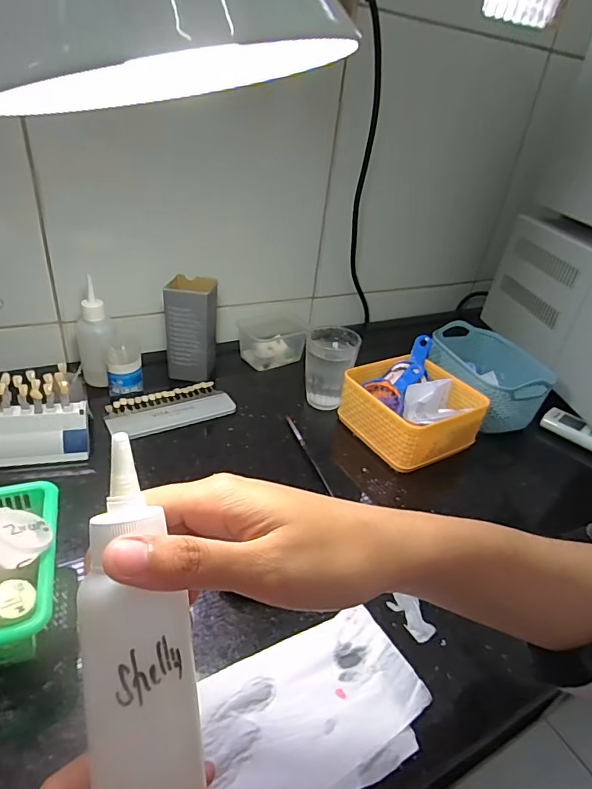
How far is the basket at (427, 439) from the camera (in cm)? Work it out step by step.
Endpoints: (337, 409), (488, 408)
True size ≈ 18.6 cm
Size in pixels = sqrt((488 - 337)^2 + (409 - 408)^2) = 151 px
Focal length ≈ 460 px
Depth = focal length * true size / size in pixels = 460 * 18.6 / 151 = 56.7 cm
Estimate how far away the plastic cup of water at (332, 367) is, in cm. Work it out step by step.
Endpoints: (338, 327), (315, 409)
True size ≈ 11.1 cm
Size in pixels = sqrt((338 - 315)^2 + (409 - 327)^2) = 85 px
Depth = focal length * true size / size in pixels = 460 * 11.1 / 85 = 60.1 cm
